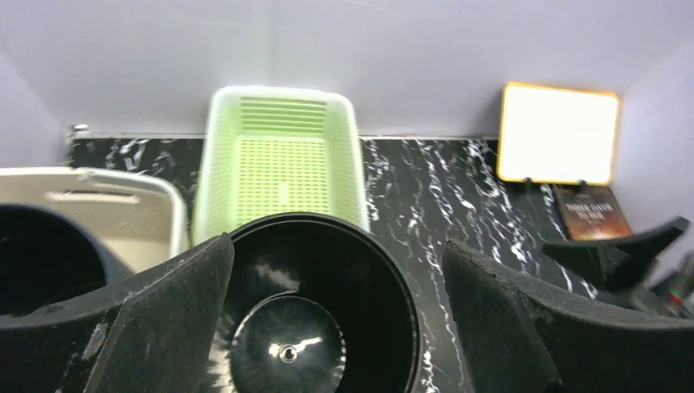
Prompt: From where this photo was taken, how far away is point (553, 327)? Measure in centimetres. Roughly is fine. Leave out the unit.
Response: 7

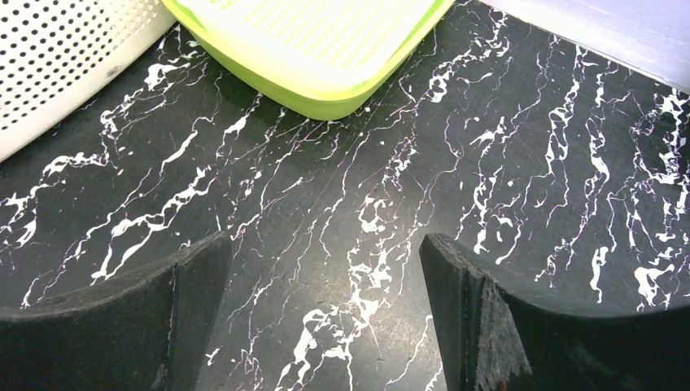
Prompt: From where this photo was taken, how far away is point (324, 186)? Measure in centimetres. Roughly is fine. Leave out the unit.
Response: 39

